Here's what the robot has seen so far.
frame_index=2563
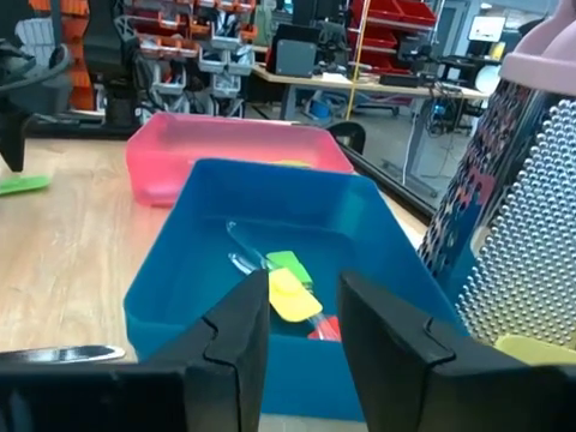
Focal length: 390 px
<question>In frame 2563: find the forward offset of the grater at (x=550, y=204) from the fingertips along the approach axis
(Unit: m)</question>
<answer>About 0.112 m.</answer>
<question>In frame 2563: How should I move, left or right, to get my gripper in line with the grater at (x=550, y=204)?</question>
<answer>Hmm, right.</answer>
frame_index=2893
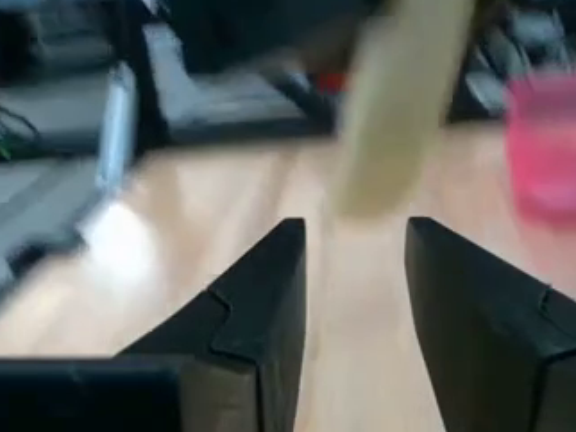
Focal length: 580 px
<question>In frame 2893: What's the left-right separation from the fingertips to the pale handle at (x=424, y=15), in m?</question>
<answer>0.011 m to the right.</answer>
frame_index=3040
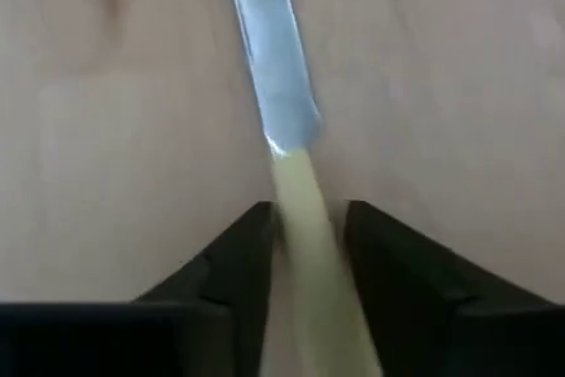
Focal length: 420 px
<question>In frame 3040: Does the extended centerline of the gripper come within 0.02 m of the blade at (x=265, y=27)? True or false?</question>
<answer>false</answer>
